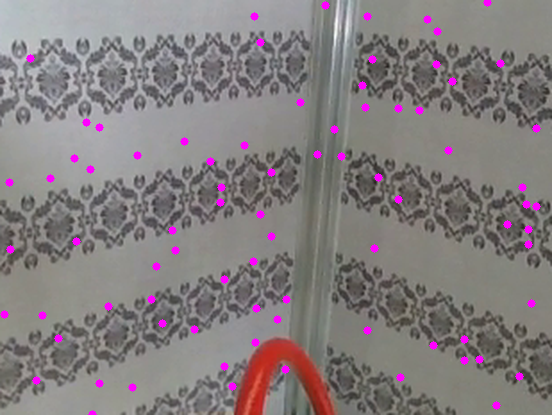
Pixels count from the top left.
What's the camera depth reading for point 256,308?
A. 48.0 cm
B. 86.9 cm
B
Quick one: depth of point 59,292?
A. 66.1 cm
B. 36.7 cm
A
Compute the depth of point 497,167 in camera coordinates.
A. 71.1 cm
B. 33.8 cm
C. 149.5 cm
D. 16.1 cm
A
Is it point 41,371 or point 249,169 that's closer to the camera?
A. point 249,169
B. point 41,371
B
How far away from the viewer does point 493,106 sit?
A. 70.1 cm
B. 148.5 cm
A
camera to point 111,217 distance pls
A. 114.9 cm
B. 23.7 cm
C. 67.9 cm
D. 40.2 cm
C
